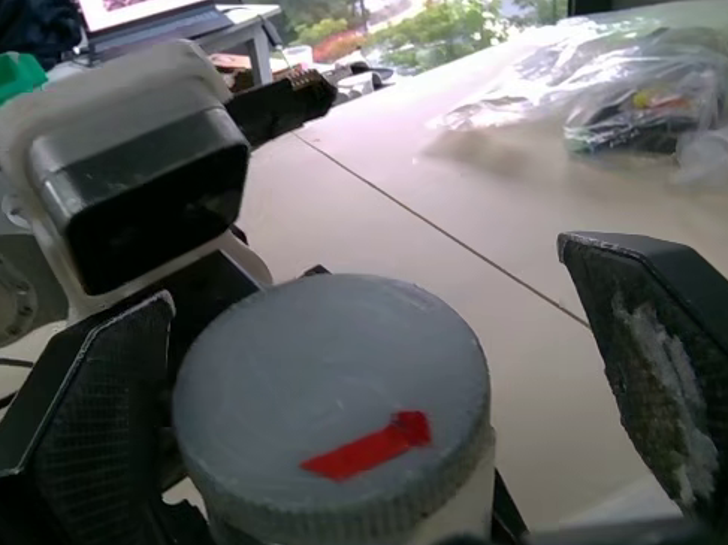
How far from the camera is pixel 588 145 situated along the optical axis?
1.500 ft

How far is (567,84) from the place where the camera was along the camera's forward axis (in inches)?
19.83

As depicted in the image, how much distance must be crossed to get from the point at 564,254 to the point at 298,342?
0.163ft

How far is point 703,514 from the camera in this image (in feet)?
0.22

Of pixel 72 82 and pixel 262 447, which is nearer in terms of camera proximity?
pixel 262 447

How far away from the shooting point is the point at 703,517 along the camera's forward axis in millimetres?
68

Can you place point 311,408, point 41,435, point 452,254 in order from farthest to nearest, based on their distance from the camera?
point 452,254
point 311,408
point 41,435

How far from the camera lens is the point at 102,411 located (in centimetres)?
7.2

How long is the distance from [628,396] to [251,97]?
109 mm

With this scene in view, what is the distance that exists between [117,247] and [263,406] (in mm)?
48

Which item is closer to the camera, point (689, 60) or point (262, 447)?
point (262, 447)

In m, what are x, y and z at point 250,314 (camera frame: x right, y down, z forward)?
(-0.019, 0.007, 0.099)

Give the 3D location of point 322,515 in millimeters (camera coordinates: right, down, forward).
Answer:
(-5, 30, 71)

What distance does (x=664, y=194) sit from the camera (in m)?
0.42

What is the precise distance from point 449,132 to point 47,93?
1.592ft

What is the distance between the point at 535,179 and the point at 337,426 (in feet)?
1.38

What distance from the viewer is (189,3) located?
1310 mm

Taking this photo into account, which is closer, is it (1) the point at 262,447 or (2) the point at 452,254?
(1) the point at 262,447

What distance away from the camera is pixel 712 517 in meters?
0.07

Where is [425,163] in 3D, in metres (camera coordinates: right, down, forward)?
(0.055, -0.097, 0.521)

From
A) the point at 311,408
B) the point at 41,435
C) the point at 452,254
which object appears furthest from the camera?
the point at 452,254

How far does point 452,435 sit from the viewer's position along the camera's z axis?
76 millimetres

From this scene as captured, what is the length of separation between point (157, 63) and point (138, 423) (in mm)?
69
